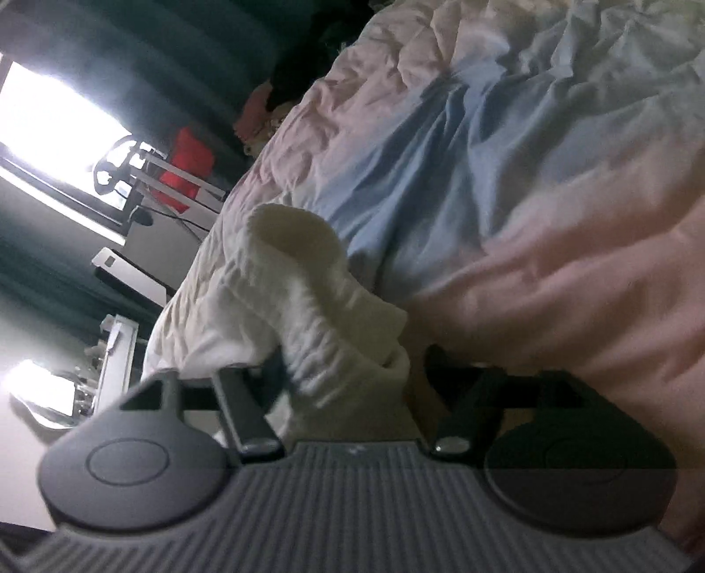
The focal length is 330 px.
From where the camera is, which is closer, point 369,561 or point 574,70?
point 369,561

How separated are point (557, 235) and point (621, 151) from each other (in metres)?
0.067

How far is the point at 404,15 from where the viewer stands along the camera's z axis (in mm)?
389

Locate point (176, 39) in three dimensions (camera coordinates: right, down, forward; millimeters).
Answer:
(-768, -1002, 943)

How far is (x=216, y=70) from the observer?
3.615ft

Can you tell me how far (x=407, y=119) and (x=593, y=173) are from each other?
0.192 metres

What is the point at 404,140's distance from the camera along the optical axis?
287mm

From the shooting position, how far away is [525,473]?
0.147 feet

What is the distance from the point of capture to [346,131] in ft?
1.277

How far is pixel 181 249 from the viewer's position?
65.02 inches

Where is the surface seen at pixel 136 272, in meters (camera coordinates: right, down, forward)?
(-0.933, -0.026, 1.148)

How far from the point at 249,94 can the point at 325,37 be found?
1.582 ft

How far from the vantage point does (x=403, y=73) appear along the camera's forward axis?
1.144ft

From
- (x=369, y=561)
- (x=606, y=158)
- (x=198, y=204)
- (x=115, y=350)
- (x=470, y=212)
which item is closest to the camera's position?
(x=369, y=561)

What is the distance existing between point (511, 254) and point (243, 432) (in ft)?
0.513

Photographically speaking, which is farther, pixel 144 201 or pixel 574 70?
pixel 144 201

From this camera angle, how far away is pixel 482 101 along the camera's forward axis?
21.9 centimetres

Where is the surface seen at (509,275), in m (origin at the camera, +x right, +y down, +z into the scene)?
(0.080, -0.002, 0.164)

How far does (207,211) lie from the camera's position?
108.1 cm

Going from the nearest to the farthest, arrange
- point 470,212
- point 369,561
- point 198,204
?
point 369,561
point 470,212
point 198,204

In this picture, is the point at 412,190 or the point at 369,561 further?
the point at 412,190

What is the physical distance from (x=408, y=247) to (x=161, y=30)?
1489mm

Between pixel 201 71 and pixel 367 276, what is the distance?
1398 mm
